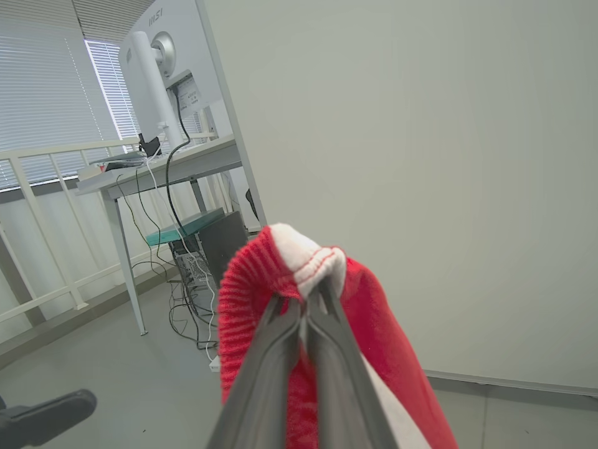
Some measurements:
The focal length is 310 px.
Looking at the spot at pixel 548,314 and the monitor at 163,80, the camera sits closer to the spot at pixel 548,314.
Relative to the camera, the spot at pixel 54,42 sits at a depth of 2.34 m.
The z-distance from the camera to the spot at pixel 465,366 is 0.69 m.
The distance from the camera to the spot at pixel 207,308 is 1.55 m.
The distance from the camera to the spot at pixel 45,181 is 2.18 m.
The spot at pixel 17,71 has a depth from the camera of 2.13 m.
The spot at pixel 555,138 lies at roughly 0.50 m from the camera.
